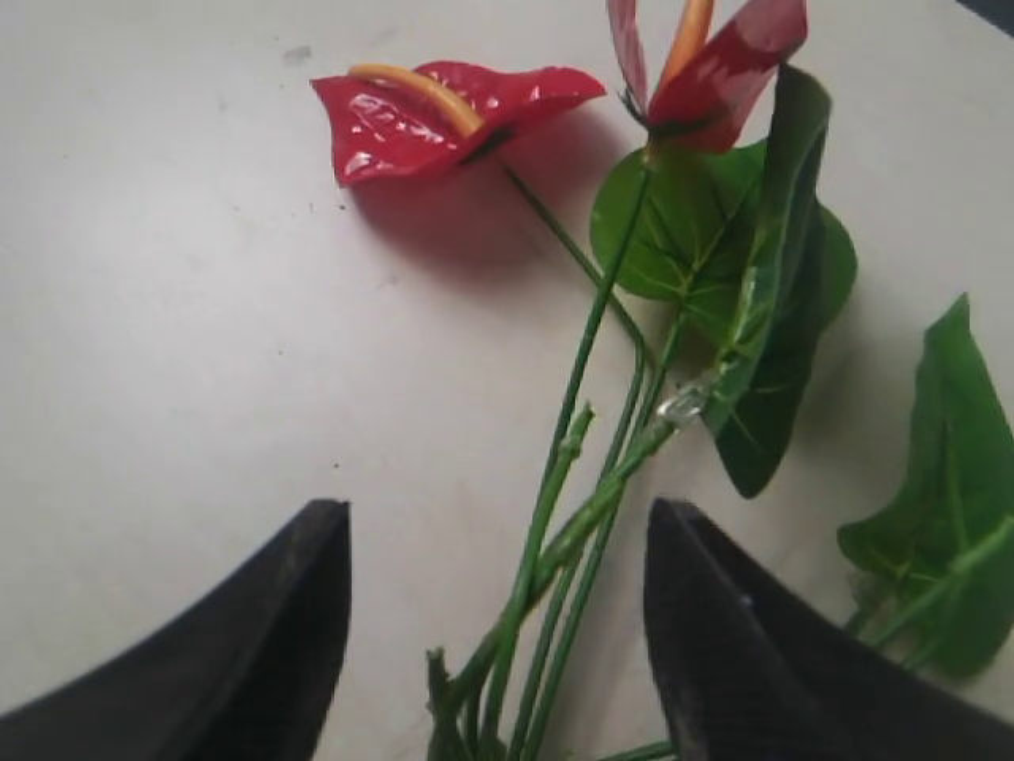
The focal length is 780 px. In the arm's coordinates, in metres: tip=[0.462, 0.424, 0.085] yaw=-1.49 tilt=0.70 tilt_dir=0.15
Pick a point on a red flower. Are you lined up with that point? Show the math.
Red flower: at (403, 122)
Where the gripper would land if it went straight down: (516, 587)
Error right in the picture ≈ -0.035 m
Error up in the picture ≈ 0.137 m
Picture right, in the arm's axes = (cos(yaw), sin(yaw)) = (cos(-1.49), sin(-1.49)) = (0.081, -0.997)
Picture up, in the arm's axes = (-sin(yaw), cos(yaw)) = (0.997, 0.081)
Move = error right * picture right + error up * picture up = -0.035 * (0.081, -0.997) + 0.137 * (0.997, 0.081) = (0.134, 0.046) m
Target = tip + move = (0.462, 0.424) + (0.134, 0.046) = (0.596, 0.470) m
Length of the move = sqrt(0.134^2 + 0.046^2) = 0.142 m
Lined up (within 0.02 m)? 0.142 >= 0.02, so no
